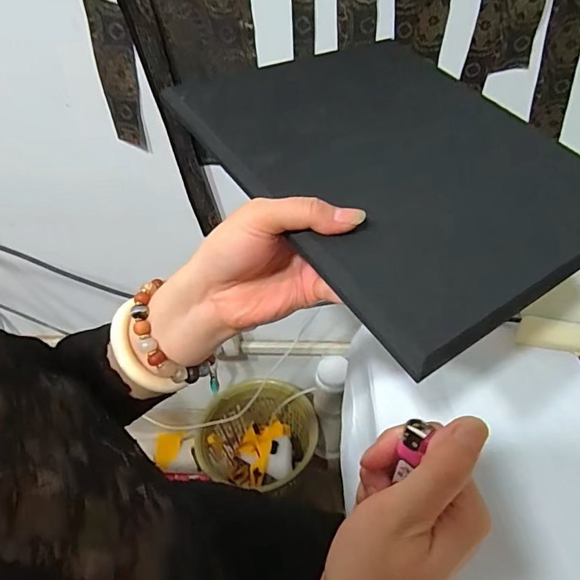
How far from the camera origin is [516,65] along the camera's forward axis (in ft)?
1.672

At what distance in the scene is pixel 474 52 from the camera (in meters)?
0.505

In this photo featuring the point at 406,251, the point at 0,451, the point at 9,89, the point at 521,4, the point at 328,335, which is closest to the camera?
the point at 0,451

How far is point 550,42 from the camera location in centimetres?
48.9

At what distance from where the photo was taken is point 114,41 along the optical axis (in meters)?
0.541

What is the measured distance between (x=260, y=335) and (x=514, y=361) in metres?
0.527

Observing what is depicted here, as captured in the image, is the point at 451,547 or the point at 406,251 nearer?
the point at 451,547

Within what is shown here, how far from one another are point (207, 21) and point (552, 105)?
1.422 feet

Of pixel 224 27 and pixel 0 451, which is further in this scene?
pixel 224 27

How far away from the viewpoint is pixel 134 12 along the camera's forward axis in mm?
519

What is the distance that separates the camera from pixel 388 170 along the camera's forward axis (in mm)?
309

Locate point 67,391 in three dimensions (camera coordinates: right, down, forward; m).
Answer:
(-0.143, 0.066, 0.289)

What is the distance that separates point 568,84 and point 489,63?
104 millimetres

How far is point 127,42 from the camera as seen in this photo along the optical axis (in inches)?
21.26

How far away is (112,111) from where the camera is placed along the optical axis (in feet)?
1.959

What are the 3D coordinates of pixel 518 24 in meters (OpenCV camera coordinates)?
(0.255, -0.295, 0.478)

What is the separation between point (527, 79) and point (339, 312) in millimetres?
476

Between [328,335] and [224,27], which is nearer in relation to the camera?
[224,27]

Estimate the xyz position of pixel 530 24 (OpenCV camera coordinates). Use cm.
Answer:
(26.8, -29.5, 47.6)

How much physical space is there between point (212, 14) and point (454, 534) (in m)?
0.555

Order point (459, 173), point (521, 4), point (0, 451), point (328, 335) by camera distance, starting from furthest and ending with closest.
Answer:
point (328, 335) > point (521, 4) > point (459, 173) > point (0, 451)

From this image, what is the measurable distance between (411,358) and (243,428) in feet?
3.117

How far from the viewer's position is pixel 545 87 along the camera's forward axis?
52.5 cm
